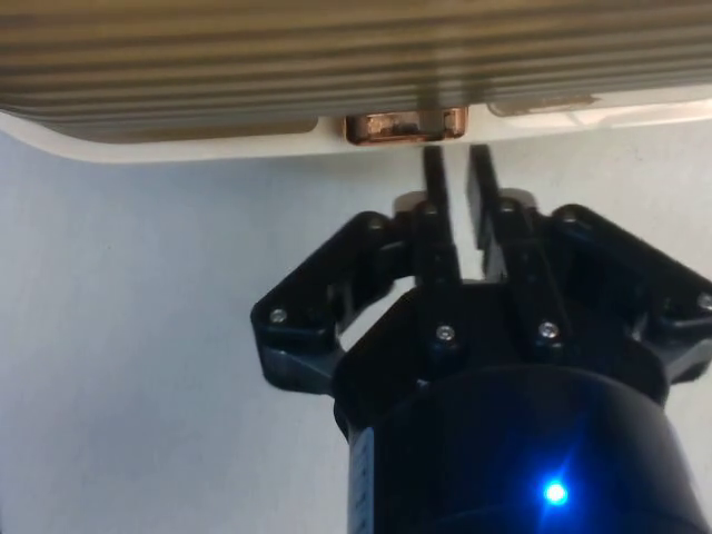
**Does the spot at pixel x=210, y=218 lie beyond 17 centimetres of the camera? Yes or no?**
yes

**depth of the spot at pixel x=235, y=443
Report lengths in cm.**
47.2 centimetres

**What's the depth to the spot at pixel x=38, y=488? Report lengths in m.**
0.491 metres

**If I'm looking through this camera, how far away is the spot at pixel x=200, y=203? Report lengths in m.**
0.410 metres

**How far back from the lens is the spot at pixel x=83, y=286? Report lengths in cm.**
43.2 centimetres

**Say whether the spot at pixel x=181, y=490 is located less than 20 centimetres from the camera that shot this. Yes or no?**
no

